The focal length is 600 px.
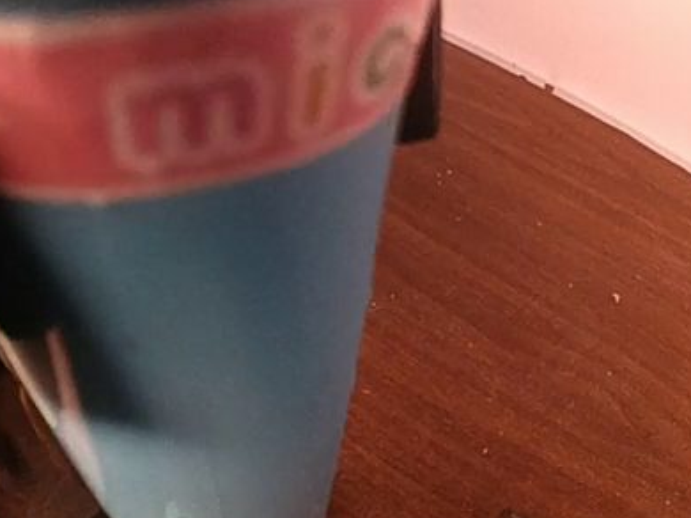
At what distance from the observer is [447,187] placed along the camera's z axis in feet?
1.270

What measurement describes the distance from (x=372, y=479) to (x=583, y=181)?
0.260 meters

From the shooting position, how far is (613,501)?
0.899 feet

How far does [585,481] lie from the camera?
0.280 metres

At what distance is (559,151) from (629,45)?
11.7 cm

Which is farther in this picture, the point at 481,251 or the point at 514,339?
the point at 481,251

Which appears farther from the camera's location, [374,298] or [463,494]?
[374,298]

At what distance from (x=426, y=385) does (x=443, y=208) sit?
0.123 metres

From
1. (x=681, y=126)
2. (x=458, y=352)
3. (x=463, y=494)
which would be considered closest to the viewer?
(x=463, y=494)

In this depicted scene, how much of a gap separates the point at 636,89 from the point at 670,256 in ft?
0.519

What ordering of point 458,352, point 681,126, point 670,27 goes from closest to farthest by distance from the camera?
point 458,352, point 670,27, point 681,126

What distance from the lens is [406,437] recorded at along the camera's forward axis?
28.7cm

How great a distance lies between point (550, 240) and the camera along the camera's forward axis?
37.1 centimetres

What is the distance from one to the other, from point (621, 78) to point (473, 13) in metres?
0.142

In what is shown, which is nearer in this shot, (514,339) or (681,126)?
(514,339)

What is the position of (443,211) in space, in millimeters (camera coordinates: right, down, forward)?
(62, -29, 374)

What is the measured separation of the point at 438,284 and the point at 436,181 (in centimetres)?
8.1

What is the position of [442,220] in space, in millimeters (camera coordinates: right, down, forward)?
(60, -23, 370)

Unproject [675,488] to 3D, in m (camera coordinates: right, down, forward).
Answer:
(0.181, 0.126, 0.279)

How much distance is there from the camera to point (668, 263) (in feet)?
1.221

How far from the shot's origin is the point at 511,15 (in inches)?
18.76

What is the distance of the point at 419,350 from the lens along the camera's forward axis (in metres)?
0.316

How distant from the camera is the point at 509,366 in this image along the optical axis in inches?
12.40
